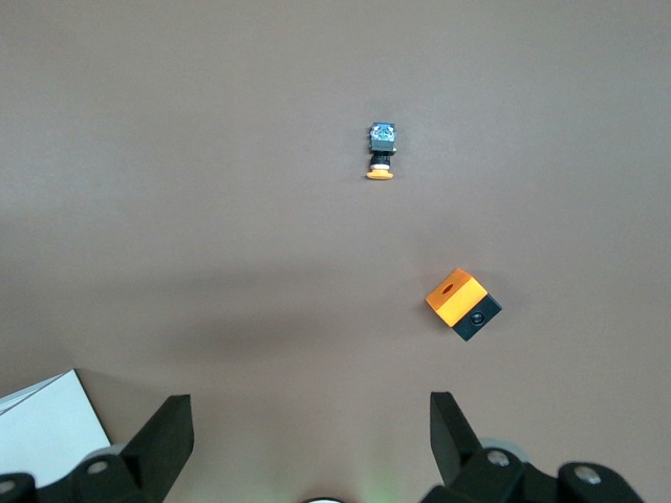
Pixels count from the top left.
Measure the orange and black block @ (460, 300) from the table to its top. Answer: 7.5 cm.
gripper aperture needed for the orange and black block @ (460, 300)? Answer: 8.7 cm.
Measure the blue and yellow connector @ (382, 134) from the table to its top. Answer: 2.6 cm.
